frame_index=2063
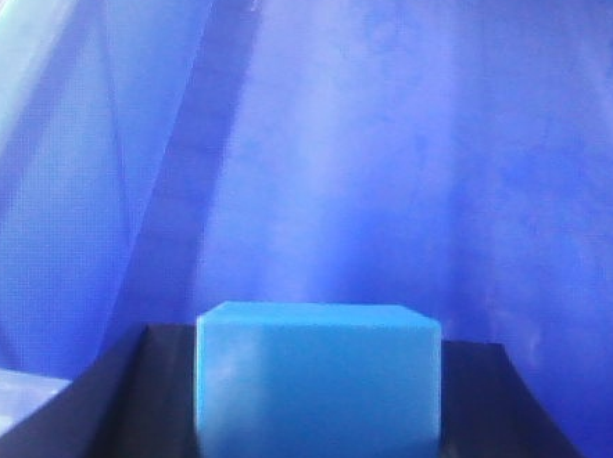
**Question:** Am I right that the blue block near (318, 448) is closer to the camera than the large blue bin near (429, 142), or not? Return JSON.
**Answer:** {"answer": true}

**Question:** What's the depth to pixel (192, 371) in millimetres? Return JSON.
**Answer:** {"answer_mm": 105}

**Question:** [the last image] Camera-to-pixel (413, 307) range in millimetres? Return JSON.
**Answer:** {"answer_mm": 358}

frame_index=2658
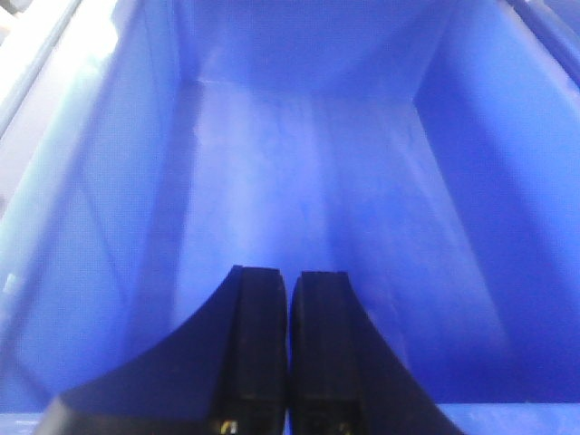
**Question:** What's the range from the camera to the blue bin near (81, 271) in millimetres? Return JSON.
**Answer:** {"answer_mm": 246}

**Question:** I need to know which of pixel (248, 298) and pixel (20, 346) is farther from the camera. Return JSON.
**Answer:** {"answer": "pixel (20, 346)"}

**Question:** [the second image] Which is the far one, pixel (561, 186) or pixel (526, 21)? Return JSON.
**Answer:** {"answer": "pixel (526, 21)"}

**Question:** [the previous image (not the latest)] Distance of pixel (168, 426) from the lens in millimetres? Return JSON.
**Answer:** {"answer_mm": 94}

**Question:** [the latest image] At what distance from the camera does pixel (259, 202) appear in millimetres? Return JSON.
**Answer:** {"answer_mm": 441}

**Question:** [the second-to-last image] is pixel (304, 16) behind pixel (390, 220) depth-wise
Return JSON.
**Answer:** {"answer": true}

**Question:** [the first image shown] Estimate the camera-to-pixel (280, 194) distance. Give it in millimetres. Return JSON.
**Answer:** {"answer_mm": 380}

